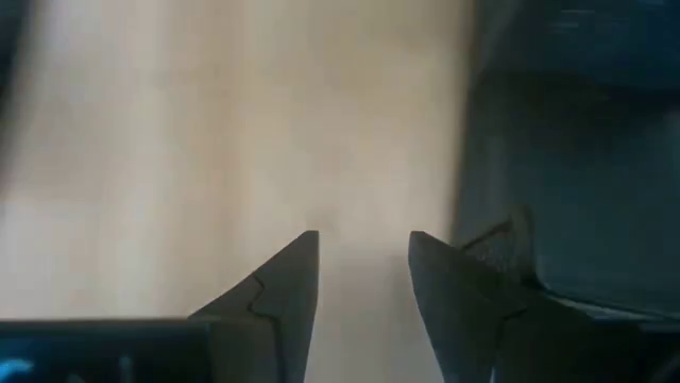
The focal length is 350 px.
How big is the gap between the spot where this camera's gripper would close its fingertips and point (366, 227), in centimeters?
1.7

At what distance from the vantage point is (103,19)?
0.544 feet

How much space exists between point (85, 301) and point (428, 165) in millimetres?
132

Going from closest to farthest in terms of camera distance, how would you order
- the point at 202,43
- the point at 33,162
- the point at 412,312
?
the point at 412,312 < the point at 33,162 < the point at 202,43

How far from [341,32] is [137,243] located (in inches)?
4.92

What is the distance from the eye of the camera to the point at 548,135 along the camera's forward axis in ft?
0.432

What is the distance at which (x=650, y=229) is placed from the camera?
0.401 feet

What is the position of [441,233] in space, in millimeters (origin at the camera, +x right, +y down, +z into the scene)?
(37, 15, 124)

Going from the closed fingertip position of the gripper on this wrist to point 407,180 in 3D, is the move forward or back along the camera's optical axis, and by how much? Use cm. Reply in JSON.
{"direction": "forward", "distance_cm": 2.2}

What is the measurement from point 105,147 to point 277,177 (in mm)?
73

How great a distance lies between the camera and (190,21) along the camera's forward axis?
0.164 metres

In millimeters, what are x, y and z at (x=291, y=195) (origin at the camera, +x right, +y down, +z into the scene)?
(-18, 1, 132)

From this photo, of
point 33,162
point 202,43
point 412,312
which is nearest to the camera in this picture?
point 412,312

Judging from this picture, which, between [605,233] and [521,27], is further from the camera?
[521,27]

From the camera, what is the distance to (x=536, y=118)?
5.29 inches

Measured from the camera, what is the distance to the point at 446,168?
13.3 centimetres

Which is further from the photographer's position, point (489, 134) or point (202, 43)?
point (202, 43)

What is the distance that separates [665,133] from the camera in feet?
0.435

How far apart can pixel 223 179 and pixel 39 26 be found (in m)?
0.125

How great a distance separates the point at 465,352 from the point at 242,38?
15.5 cm

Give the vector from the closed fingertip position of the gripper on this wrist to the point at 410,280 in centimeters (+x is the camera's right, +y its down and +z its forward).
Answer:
(1.4, 1.2, 0.9)

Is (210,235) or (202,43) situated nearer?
(210,235)

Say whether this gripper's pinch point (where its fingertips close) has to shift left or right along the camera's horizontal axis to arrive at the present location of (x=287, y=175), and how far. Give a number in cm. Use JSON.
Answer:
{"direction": "left", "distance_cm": 3.1}

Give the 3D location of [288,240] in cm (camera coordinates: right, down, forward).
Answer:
(-1.8, 1.8, 12.5)

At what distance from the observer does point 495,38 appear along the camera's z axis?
5.71 inches

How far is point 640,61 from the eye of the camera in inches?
5.39

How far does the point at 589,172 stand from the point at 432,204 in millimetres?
60
